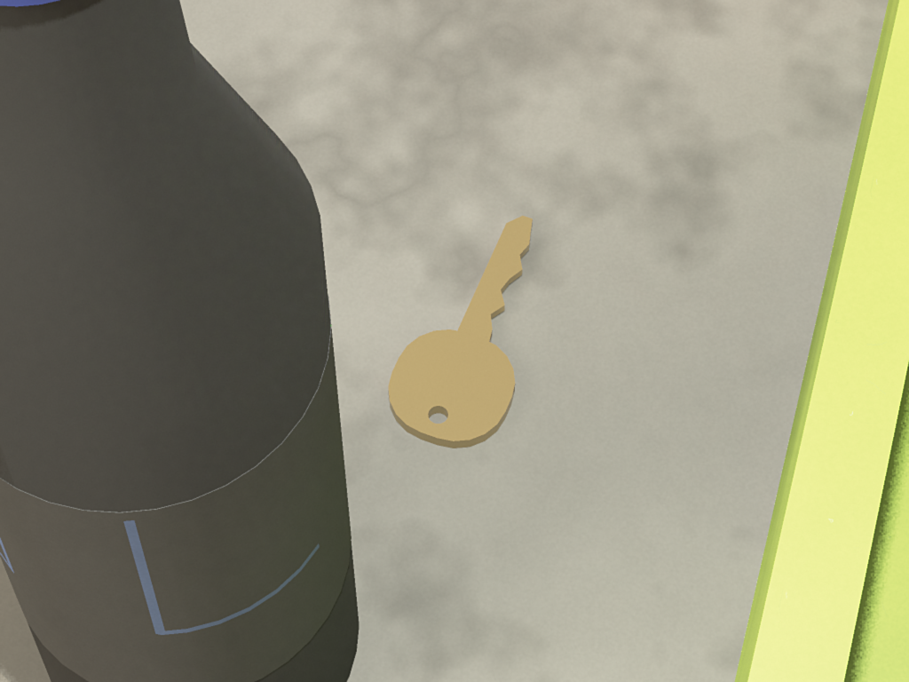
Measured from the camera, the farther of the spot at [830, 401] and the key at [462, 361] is the key at [462, 361].
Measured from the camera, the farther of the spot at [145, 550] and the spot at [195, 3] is the spot at [195, 3].
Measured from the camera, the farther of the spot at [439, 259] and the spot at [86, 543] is the spot at [439, 259].
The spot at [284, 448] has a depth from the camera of 35.5 cm.
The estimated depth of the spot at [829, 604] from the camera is 33.5 cm.
